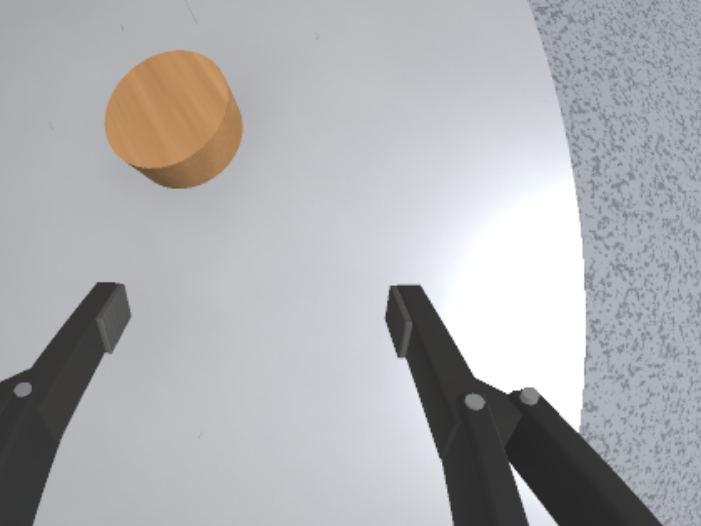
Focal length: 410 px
Prompt: Is the spot at pixel [358, 52] less than 3 inches from the camera? True or false?
Response: false

Prompt: What's the distance from my viewpoint to the cylinder at pixel [174, 119], in inches?
Response: 4.7 inches

Prompt: What's the depth of the spot at pixel [219, 288] in this frame, in inches?
Response: 5.5 inches

Prompt: In this picture, how far from the camera is the spot at pixel [217, 192], in inches?
Response: 5.6 inches

Prompt: From where the camera stands, is the spot at pixel [227, 132] or the spot at pixel [591, 126] closer?
Response: the spot at pixel [227, 132]

Prompt: Report the point-to-point distance between the spot at pixel [359, 192] and the cylinder at pixel [174, 119]. (Unit: inches)
Response: 2.7 inches

Prompt: Tell me how far into the scene the spot at pixel [126, 450] sits, measured from the camera. (Unit: inches)
Response: 5.2 inches

